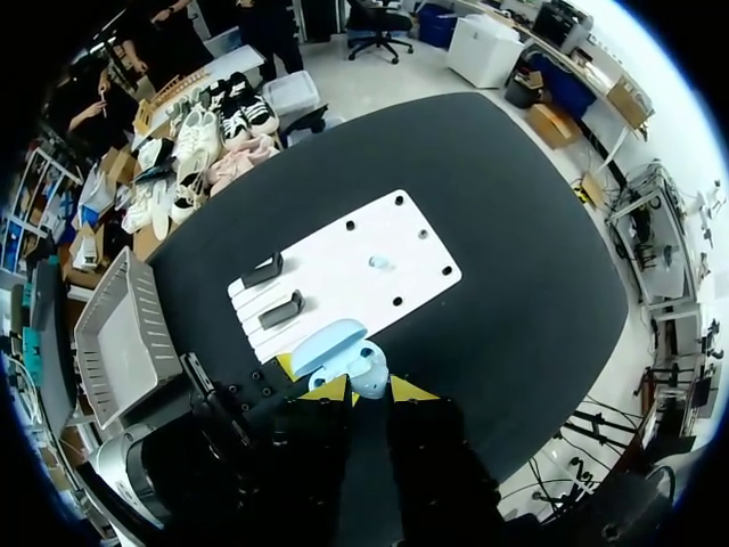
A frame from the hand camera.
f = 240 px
- What's the length of the vector from the surface at 314,228 to the surface at 416,397 in centimetres?
- approx. 29.3 cm
- I'd like the distance from the camera to the surface at 232,360. Measure in centimetres.
- approx. 29.7 cm
- Say the depth of the surface at 314,228. Measure in centimetres.
- approx. 33.3 cm
- How far does the surface at 507,123 sit from the surface at 502,106 in centimetres?
- approx. 169.7 cm
